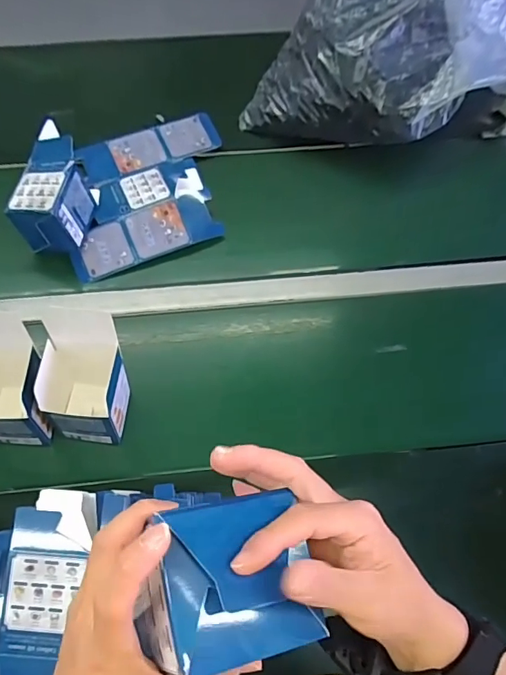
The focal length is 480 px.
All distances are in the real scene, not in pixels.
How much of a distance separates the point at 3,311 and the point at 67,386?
156 mm

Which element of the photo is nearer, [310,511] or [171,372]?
[310,511]

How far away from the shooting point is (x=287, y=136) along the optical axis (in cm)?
87.0

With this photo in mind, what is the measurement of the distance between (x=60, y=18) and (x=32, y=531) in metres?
2.239

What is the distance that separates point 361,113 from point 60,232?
476 mm

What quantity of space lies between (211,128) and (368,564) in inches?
30.63

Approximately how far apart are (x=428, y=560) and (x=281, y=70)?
0.754 m

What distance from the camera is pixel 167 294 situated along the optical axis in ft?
2.385

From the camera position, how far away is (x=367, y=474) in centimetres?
62.0

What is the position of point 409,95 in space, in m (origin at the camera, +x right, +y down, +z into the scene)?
(0.217, -0.328, 0.797)

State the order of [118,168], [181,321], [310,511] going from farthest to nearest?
1. [118,168]
2. [181,321]
3. [310,511]

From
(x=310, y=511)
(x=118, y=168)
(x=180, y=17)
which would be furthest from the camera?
(x=180, y=17)

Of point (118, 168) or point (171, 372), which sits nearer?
point (171, 372)

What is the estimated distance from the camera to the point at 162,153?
83.3 centimetres

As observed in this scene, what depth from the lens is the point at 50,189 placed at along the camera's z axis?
677 mm

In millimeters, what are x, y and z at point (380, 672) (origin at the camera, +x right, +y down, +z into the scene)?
(81, 210, 275)

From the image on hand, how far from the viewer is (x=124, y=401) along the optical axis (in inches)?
24.15

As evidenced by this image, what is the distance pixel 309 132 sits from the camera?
860mm

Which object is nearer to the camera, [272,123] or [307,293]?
[307,293]

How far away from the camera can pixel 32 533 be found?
1.311 feet

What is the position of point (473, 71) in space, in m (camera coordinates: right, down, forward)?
(0.302, -0.355, 0.799)

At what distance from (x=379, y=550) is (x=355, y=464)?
1.300ft

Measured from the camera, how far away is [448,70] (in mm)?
787
